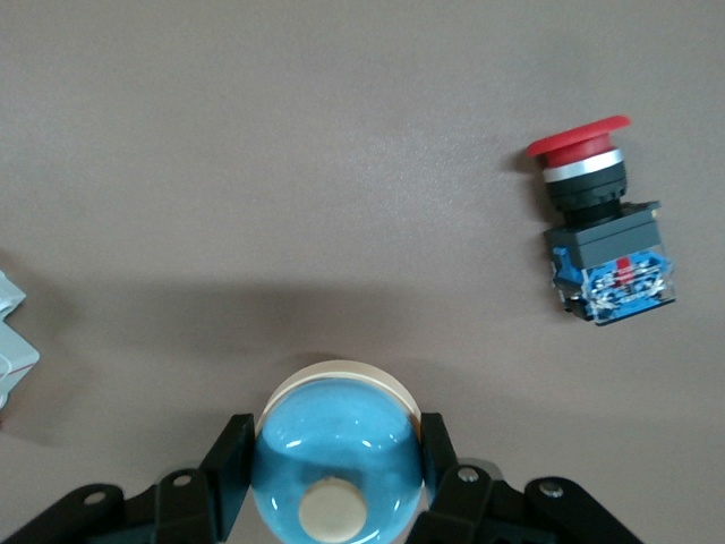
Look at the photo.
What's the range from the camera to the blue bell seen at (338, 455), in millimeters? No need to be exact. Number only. 129
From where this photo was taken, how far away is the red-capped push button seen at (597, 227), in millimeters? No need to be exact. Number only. 167
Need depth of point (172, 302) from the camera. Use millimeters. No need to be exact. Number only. 196
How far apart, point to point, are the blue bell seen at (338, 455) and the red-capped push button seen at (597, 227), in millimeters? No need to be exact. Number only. 127
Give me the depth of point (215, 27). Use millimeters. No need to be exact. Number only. 185
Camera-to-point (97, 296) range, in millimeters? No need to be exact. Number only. 196
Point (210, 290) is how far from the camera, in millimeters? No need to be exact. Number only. 196
